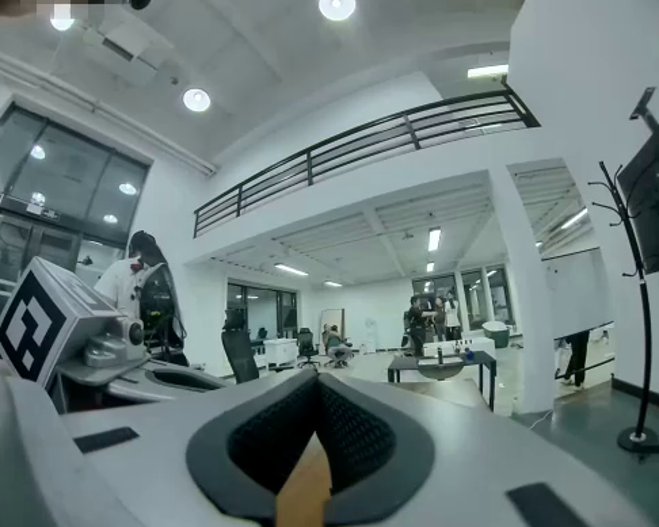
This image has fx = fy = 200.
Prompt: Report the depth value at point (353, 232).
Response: ~369.5 centimeters.

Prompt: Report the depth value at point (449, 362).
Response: ~169.0 centimeters.

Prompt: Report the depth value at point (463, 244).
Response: ~455.2 centimeters.

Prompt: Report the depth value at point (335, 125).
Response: ~314.3 centimeters.

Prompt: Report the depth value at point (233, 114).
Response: ~377.0 centimeters.

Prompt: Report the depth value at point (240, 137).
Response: ~387.5 centimeters.

